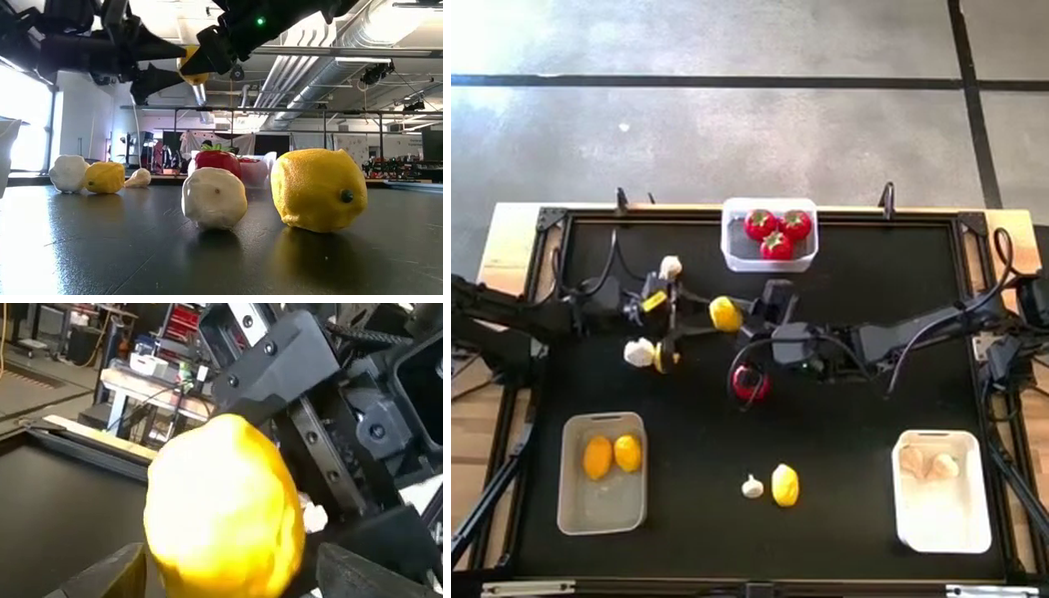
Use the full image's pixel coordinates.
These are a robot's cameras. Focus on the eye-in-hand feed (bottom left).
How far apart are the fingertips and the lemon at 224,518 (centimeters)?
1.8

